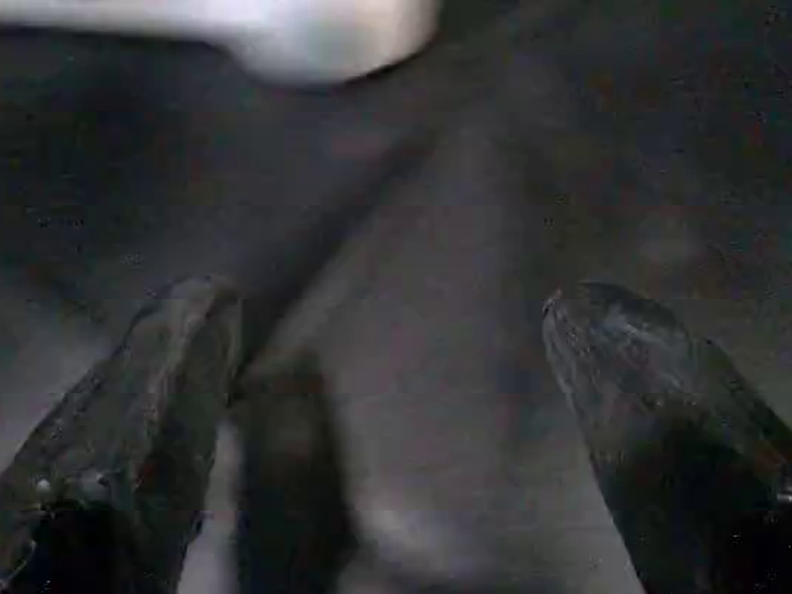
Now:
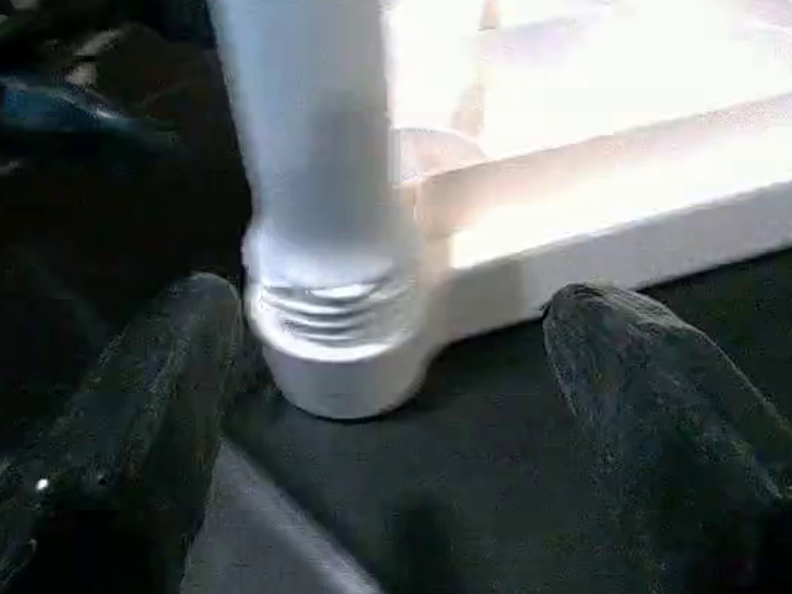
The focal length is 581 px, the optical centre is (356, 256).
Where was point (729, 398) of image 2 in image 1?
on the gripper
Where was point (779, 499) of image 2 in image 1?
on the gripper
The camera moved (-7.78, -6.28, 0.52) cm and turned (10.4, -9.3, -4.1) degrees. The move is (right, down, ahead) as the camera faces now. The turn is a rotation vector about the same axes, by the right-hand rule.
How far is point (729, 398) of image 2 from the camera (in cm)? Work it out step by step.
Same point in image 1: it moves with the camera, so can't triangulate
Depth ≈ 6.5 cm
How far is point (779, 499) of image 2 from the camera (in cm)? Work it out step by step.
Same point in image 1: it moves with the camera, so can't triangulate
Depth ≈ 5.4 cm
